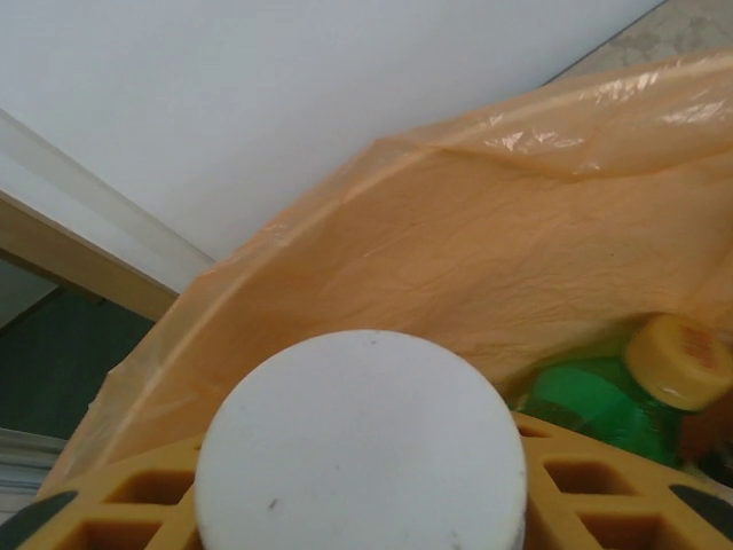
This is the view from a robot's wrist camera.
Input: What distance is point (378, 328) from the camera at?
A. 150 millimetres
B. 283 millimetres
C. 79 millimetres
D. 42 millimetres
Output: A.
Input: Is it point (653, 162) or point (347, 446) that's farther from the camera?
A. point (653, 162)
B. point (347, 446)
Output: A.
Input: What distance is point (199, 63) from the camera at?
A. 368 millimetres
B. 150 millimetres
C. 96 millimetres
D. 235 millimetres
Output: A.
Input: Give the depth of point (695, 307) relative to the camera.
A. 148 millimetres
B. 90 millimetres
Output: A.
